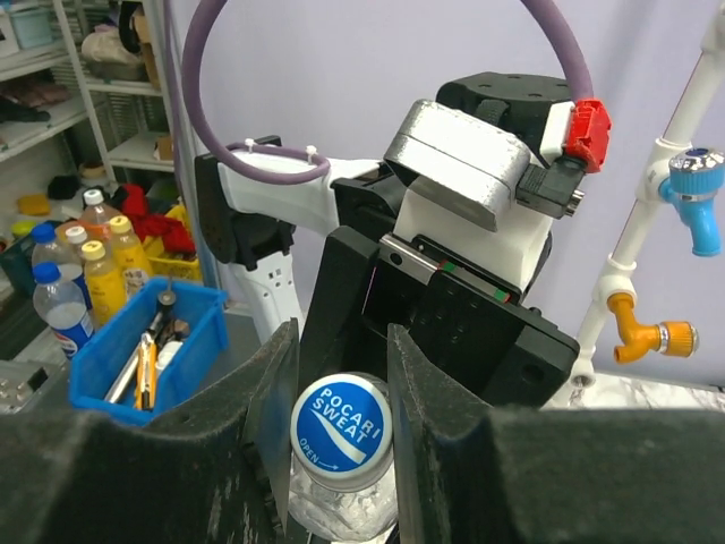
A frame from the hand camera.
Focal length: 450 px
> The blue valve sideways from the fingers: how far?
Right: 0.276 meters.
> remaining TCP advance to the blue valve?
0.207 meters.
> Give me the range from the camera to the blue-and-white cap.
0.117 meters.
